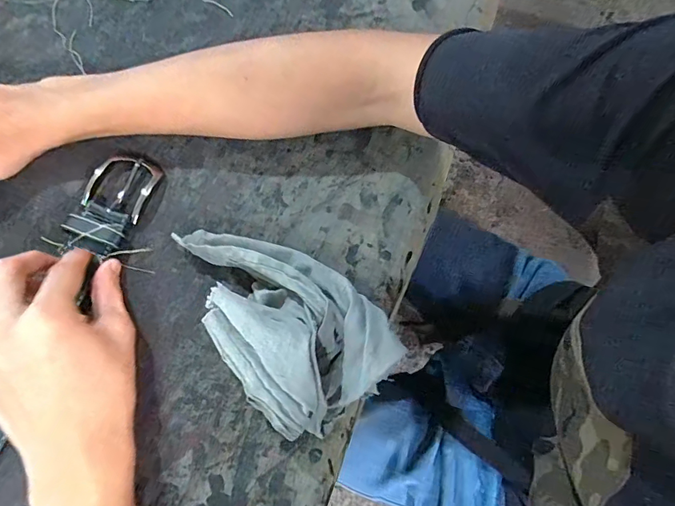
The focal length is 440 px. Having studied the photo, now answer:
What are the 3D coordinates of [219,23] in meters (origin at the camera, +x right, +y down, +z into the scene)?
(-0.103, -0.200, 0.380)

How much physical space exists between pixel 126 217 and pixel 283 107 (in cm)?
13.8

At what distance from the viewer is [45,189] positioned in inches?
12.85

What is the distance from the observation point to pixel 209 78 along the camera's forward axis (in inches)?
11.70

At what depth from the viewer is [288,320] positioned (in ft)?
0.853

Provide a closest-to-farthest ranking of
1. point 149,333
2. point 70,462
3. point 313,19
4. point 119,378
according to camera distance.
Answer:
point 70,462 < point 119,378 < point 149,333 < point 313,19

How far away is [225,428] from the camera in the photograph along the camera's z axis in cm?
28.0

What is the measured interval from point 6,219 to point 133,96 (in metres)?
0.134

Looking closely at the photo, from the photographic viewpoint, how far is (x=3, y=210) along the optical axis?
32.3cm

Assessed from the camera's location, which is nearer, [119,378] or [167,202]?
[119,378]

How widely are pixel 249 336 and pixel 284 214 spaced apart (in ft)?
0.360

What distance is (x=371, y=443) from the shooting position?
49.2 centimetres

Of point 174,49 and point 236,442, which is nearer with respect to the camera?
point 236,442

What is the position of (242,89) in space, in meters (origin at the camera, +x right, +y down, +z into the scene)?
(-0.064, -0.110, 0.295)

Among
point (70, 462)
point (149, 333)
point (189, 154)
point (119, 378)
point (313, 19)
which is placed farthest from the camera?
point (313, 19)

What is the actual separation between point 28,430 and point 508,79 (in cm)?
33.1

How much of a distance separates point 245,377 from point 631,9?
1.988m

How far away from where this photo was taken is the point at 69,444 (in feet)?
0.752

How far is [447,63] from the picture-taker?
0.269 m

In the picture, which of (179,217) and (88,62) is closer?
(179,217)

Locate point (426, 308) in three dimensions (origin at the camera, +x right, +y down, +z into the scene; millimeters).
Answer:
(125, 78, 613)

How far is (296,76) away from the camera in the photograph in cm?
28.5
